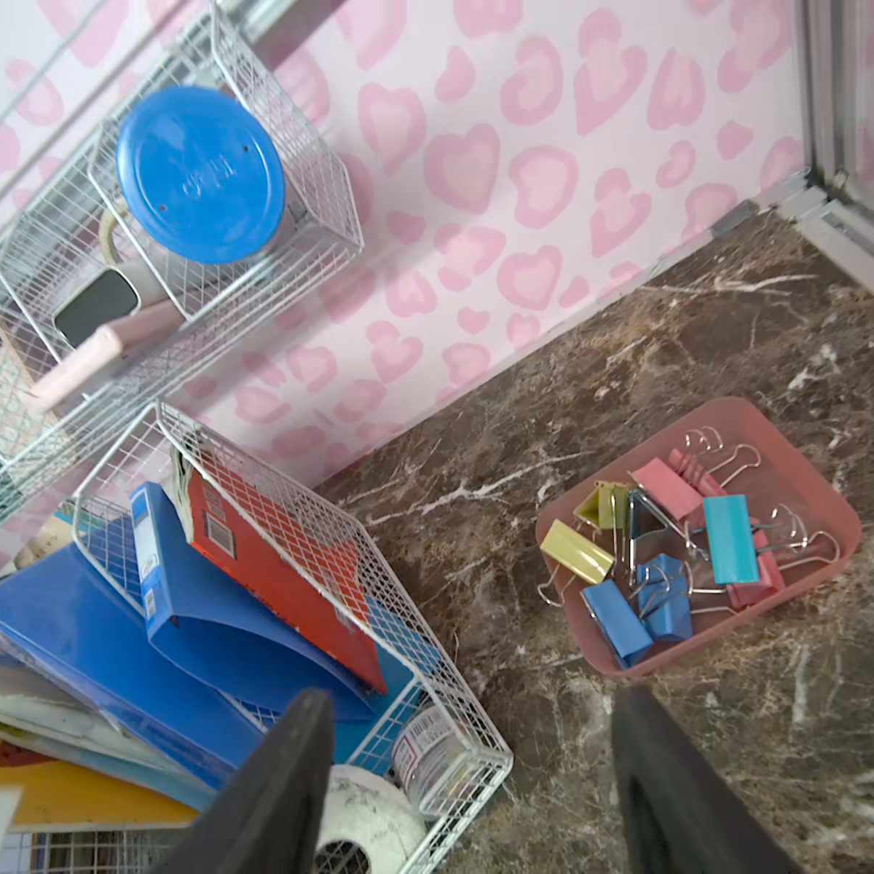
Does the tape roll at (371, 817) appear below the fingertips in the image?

Yep

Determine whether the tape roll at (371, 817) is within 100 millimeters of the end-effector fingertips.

Nope

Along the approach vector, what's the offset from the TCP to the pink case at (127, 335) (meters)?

0.213 meters

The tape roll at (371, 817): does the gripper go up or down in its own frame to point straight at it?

Down

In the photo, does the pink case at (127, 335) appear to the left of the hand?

Yep

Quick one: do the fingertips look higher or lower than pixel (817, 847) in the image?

Higher

